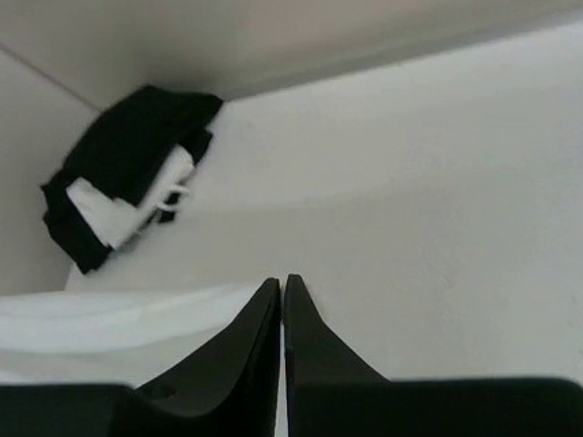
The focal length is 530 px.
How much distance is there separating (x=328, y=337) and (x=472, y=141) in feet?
1.499

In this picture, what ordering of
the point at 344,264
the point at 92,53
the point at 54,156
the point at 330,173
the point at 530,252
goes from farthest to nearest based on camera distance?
the point at 54,156
the point at 92,53
the point at 330,173
the point at 344,264
the point at 530,252

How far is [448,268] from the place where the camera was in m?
0.478

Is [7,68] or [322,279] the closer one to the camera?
[322,279]

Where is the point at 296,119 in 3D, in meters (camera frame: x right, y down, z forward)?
(0.007, -0.122, 0.660)

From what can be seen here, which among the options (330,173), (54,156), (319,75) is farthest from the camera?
(54,156)

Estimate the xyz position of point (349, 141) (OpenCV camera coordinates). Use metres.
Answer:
(0.066, -0.087, 0.599)

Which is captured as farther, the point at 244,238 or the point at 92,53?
the point at 92,53

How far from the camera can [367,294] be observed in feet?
1.685

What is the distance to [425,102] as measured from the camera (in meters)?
0.563

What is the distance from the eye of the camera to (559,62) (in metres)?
0.493

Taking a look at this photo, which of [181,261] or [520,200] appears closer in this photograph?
[520,200]

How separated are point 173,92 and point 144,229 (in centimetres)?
23.0

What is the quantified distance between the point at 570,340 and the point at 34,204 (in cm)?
77.7

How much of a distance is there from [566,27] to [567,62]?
1.62 inches

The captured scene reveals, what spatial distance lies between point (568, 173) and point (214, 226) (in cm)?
40.4

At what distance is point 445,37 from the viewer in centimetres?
57.8

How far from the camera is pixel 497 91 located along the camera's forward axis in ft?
1.701

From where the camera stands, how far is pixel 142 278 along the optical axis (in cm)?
71.2

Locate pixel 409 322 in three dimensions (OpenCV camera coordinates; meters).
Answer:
(0.106, 0.094, 0.479)

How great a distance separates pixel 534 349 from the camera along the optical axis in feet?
1.350

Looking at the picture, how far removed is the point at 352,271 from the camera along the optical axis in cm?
53.3

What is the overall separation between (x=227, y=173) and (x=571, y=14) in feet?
1.391
